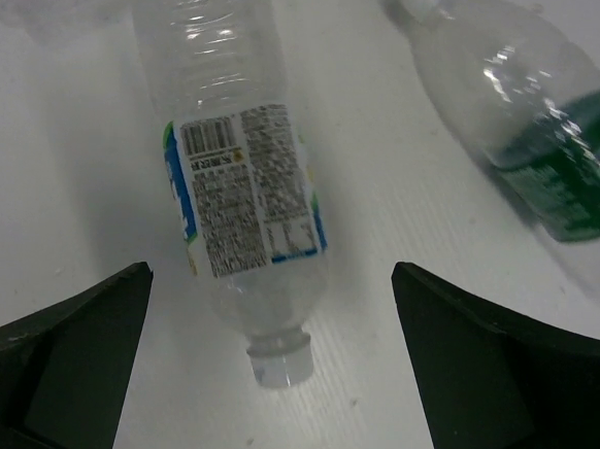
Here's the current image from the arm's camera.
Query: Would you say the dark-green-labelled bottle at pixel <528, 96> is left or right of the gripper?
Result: right
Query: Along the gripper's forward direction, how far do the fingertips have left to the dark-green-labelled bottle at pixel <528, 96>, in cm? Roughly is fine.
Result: 10cm
